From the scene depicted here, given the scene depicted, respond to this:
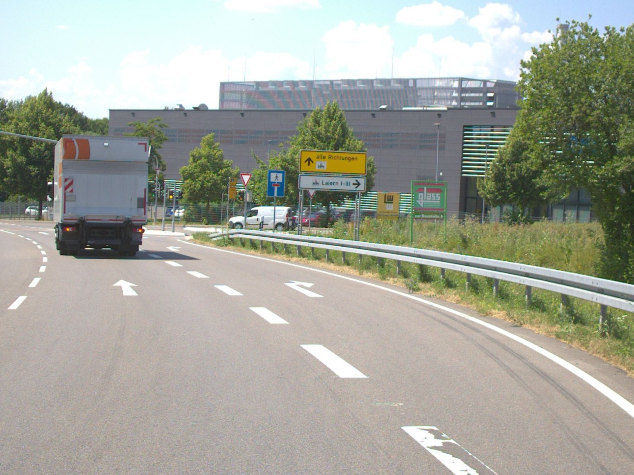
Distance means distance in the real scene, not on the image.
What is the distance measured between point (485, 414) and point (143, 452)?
312 cm

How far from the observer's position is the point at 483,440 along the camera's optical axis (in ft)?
30.5

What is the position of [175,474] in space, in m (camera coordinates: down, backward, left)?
(1.38, -7.97, 0.83)

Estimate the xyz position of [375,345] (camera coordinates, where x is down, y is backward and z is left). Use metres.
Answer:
(1.24, -15.68, -0.67)

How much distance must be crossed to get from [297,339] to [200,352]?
7.12 feet

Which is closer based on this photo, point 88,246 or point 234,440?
point 234,440

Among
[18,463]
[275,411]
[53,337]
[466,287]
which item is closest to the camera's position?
[18,463]

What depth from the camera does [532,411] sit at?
1081 centimetres

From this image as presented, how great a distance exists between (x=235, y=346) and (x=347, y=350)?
1.27m

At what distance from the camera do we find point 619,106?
34.8 m

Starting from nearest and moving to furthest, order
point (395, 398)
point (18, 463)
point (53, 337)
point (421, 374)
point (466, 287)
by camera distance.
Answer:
point (18, 463)
point (395, 398)
point (421, 374)
point (53, 337)
point (466, 287)

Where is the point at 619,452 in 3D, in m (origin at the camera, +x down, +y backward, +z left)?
(1.40, -8.99, -1.98)

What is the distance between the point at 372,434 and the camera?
946 centimetres

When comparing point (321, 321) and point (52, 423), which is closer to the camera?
point (52, 423)

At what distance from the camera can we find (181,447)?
8.76 meters

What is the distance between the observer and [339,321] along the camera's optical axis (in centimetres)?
1903

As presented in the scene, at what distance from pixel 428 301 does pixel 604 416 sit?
42.7 feet

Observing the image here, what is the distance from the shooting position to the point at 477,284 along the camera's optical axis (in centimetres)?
2776

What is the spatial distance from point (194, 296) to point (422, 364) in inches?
406

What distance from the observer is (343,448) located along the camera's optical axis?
8.92 metres

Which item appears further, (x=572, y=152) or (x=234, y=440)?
(x=572, y=152)

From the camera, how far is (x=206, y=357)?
46.8 ft

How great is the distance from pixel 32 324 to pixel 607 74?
817 inches
